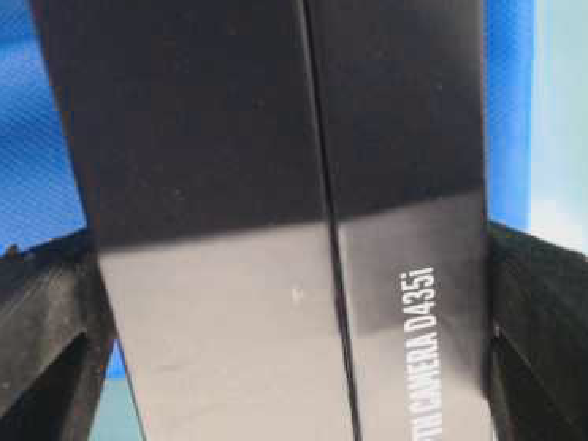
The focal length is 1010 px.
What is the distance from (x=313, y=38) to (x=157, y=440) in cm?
6.1

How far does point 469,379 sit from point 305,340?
0.025 m

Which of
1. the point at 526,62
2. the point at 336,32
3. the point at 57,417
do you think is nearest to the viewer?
the point at 336,32

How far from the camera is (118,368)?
0.257 meters

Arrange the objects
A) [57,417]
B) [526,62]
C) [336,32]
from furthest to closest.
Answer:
[526,62]
[57,417]
[336,32]

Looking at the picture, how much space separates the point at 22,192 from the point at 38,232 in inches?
0.40

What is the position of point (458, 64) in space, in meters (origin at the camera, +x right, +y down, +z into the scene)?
(0.020, -0.019, 0.120)

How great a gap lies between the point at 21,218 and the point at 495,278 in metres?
0.122

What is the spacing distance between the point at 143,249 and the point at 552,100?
127 mm

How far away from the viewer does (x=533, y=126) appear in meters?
0.230

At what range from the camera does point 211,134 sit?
120 millimetres

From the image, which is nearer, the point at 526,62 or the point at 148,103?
the point at 148,103

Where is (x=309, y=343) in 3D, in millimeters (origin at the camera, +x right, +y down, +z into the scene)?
(2, 17, 137)

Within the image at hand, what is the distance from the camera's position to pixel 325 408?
0.142 metres

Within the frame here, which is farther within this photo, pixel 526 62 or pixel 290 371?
pixel 526 62

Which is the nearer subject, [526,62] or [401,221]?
[401,221]

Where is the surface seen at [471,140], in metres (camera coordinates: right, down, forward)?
(0.022, -0.010, 0.126)

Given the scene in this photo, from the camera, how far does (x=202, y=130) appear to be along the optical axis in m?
0.120

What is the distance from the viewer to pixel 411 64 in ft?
0.392

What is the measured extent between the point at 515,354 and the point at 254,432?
0.038 m

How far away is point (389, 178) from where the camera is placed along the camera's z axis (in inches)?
4.99

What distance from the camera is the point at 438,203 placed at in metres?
0.130

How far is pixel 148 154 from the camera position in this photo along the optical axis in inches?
4.75
